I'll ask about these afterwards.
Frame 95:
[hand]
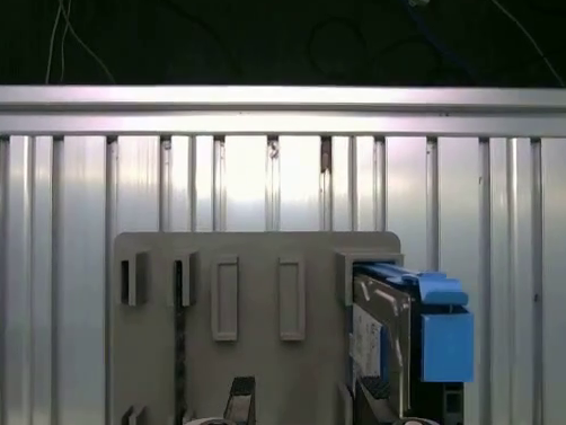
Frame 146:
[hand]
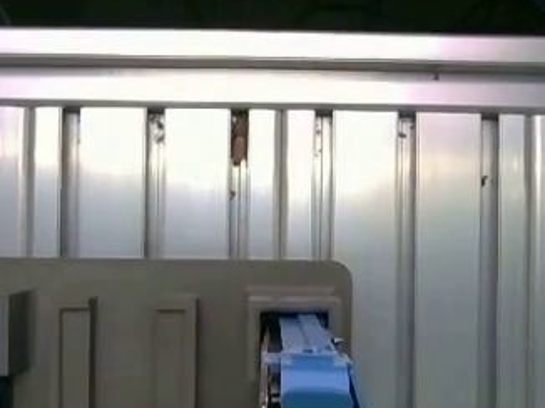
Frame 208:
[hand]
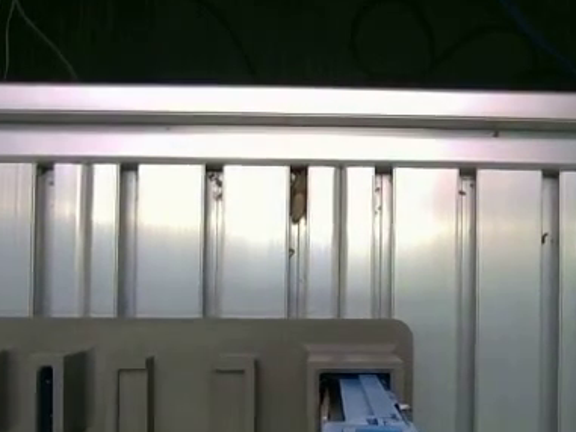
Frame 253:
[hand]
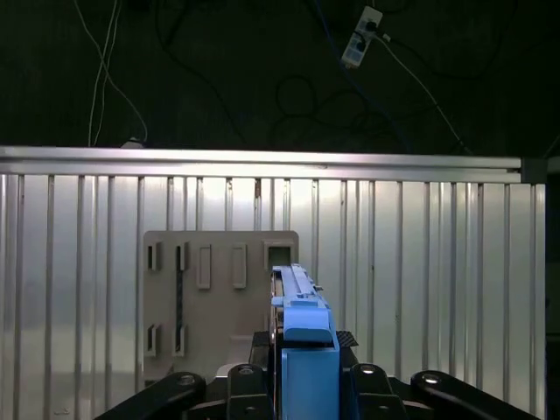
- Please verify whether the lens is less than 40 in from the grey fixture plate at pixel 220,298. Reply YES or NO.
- YES
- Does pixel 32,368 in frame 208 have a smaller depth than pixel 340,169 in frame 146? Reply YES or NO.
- YES
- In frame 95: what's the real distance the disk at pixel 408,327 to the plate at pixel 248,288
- 6.3 in
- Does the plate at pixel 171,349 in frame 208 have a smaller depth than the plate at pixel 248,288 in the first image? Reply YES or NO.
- YES
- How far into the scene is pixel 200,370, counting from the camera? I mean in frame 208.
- 10.5 in
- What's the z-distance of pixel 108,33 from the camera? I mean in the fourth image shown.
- 50.6 in
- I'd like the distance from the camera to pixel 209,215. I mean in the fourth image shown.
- 18.6 in
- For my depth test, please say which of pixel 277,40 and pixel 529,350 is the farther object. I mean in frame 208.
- pixel 277,40
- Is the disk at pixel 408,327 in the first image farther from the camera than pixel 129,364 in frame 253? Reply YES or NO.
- NO
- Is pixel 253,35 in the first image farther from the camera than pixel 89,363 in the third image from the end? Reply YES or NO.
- YES
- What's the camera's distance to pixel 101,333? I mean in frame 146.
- 11.8 in
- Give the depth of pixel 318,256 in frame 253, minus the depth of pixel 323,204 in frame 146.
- 6.4 in
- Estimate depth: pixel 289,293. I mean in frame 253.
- 6.5 in
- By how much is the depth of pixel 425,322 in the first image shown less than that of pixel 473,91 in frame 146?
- 5.8 in
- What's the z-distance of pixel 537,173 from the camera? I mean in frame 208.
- 10.9 in
